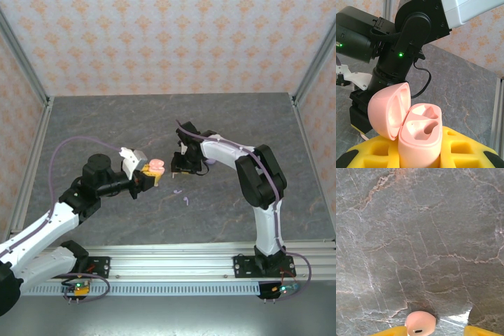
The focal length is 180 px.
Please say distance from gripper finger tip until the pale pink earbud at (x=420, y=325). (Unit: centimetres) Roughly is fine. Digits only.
1
